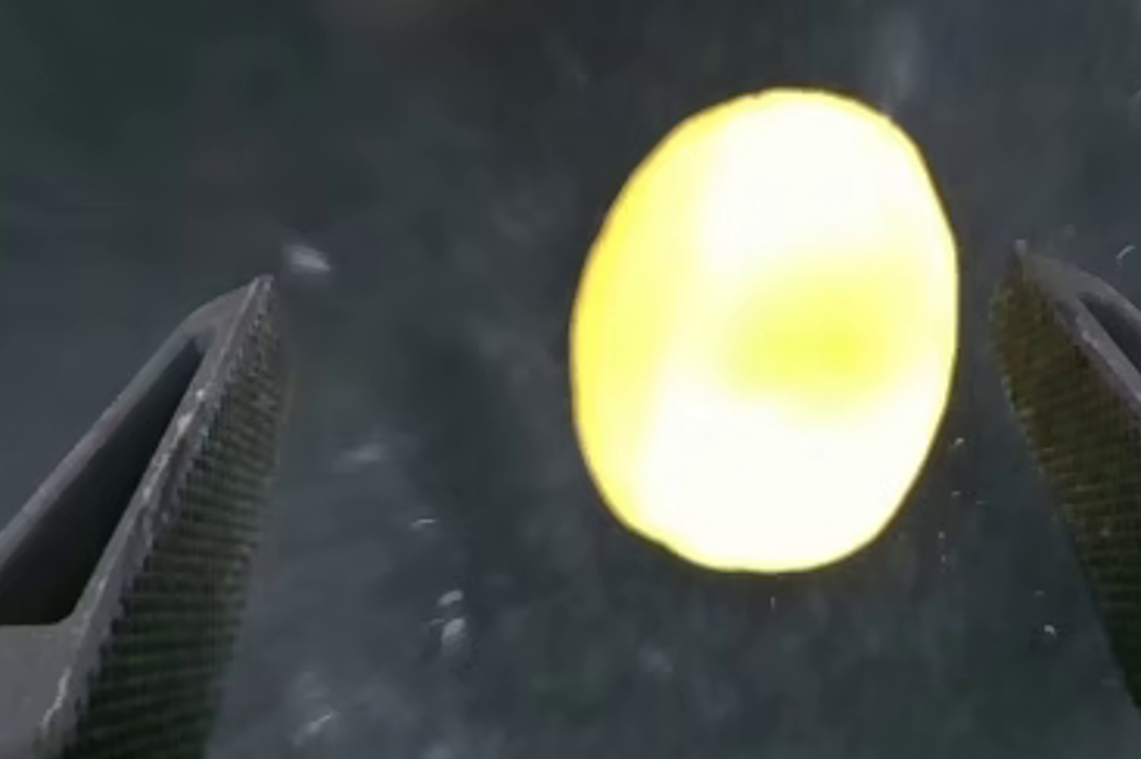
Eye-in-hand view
4 cm of clearance, enough for the lemon? Return a boolean.
Answer: false
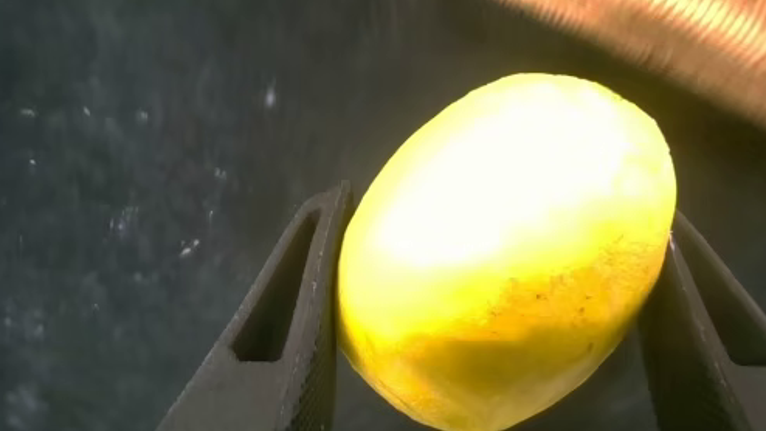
10 cm of clearance, enough for the yellow fruit? Return a boolean.
Answer: true
